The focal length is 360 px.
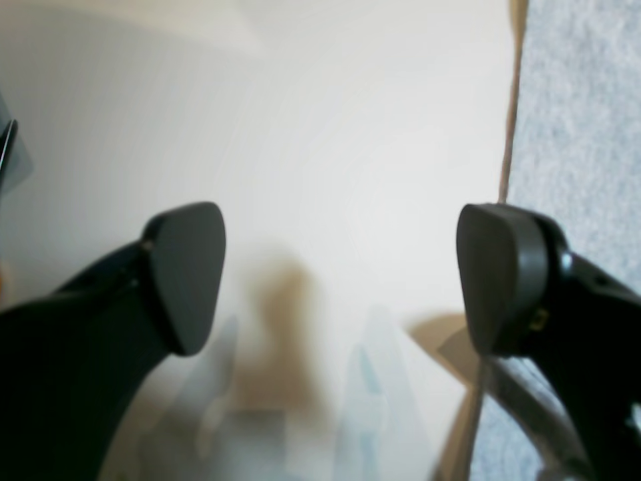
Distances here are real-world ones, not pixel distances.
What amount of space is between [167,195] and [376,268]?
0.607ft

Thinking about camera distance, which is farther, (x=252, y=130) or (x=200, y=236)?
(x=252, y=130)

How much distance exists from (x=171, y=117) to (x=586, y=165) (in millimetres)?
316

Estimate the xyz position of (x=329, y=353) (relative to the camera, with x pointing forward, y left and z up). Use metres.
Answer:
(0.215, -0.006, -0.067)

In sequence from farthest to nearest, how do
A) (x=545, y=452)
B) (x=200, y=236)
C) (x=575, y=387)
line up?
(x=545, y=452)
(x=200, y=236)
(x=575, y=387)

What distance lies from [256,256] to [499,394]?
16.8 cm

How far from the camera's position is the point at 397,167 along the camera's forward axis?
0.758 ft

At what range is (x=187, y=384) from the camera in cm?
24.6

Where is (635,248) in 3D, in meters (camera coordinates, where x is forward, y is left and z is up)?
(0.165, -0.155, -0.004)

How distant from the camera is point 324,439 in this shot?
0.661ft

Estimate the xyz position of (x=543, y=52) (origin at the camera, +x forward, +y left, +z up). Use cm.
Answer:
(21.6, -14.0, 11.7)

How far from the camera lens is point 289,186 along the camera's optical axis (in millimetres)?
259

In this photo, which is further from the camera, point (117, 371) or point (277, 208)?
point (277, 208)

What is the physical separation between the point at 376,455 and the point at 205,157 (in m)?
0.243

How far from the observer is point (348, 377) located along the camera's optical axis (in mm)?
206

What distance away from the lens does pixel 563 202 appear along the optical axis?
0.187 m

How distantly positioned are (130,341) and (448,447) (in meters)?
0.167

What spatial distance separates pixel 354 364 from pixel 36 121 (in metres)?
0.422

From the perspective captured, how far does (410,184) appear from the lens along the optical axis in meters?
0.224

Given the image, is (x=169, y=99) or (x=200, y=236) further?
(x=169, y=99)

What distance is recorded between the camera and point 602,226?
0.571ft

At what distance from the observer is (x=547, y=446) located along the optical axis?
0.160 metres

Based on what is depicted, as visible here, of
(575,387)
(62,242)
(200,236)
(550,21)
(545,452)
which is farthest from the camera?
(62,242)
